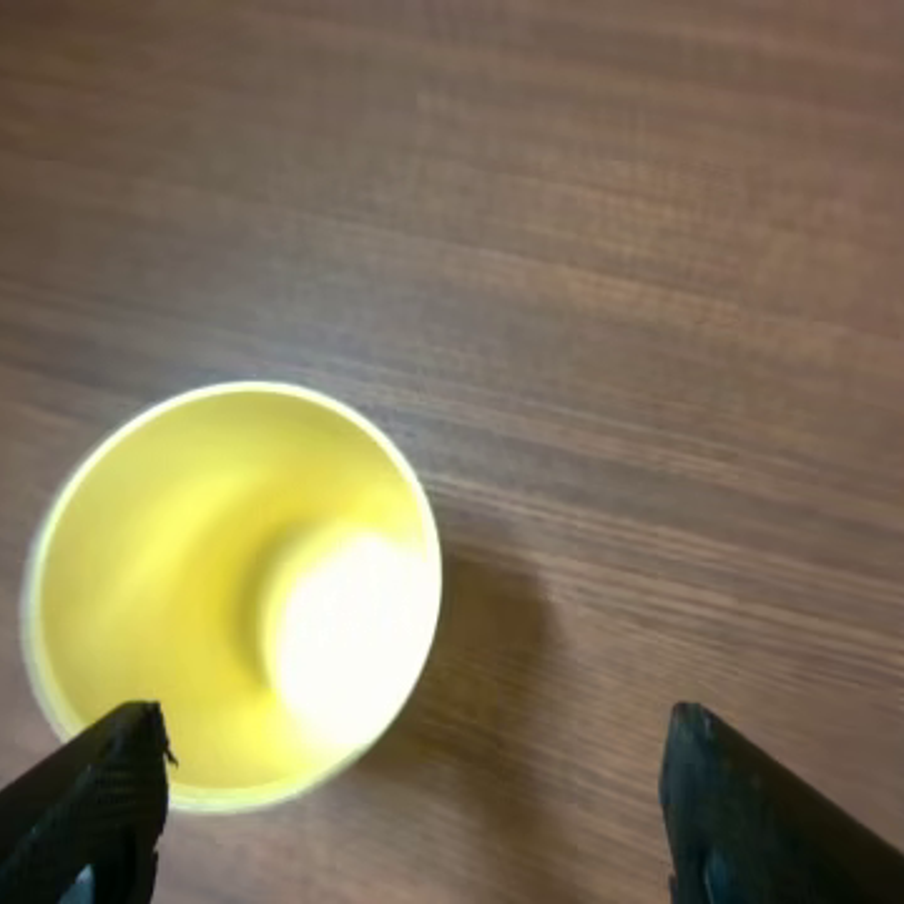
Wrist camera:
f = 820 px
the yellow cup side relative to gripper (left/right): left
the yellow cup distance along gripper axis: 10.8 cm
